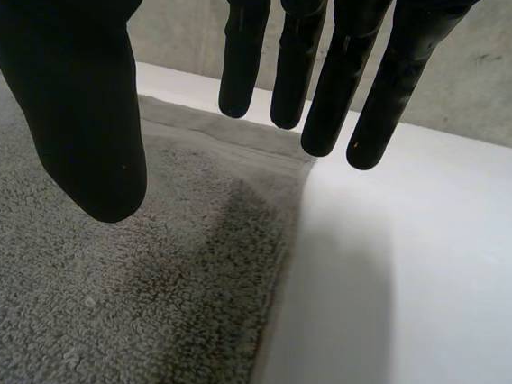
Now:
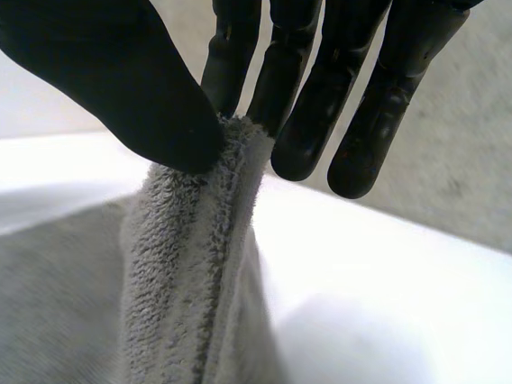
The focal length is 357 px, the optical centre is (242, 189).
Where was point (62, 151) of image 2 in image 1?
out of view
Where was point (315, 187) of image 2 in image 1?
[194, 71]
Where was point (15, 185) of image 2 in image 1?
out of view
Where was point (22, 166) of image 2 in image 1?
out of view
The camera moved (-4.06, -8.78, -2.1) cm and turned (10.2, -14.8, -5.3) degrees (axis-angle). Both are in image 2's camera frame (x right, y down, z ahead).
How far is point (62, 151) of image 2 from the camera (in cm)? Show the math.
Match in image 1: out of view, so can't triangulate
Estimated depth: about 68.2 cm
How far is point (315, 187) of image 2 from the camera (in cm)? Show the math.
Match in image 1: (194, 71)
Lens distortion: small
Without the rotation = (194, 71) rotated by (-10.2, 14.8, 5.3) degrees = (295, 139)
Disparity in y = 139 - 187 = -48 px
Pixels from centre = 139 - 189 = -50 px
Depth = (focal length * move down - pixels from centre * move ahead) / disparity = (357 * (-8.78) - (-50) * (-2.1)) / (-48) = (-3134.46 - 105) / (-48) = -3239.46 / (-48) = 67.5 cm
